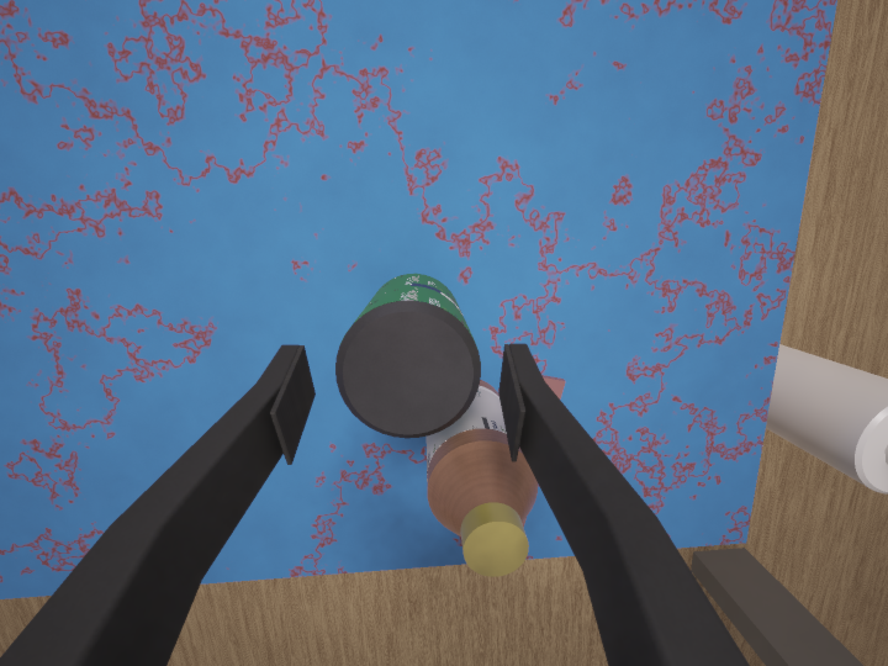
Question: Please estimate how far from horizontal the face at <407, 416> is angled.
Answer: 0°

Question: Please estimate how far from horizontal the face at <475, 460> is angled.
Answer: 57°

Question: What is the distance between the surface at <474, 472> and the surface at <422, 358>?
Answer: 71 mm

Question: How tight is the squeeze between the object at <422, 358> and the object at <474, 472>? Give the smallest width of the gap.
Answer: 23 mm

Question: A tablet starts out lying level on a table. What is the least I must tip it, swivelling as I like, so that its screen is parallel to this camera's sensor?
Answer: 15°

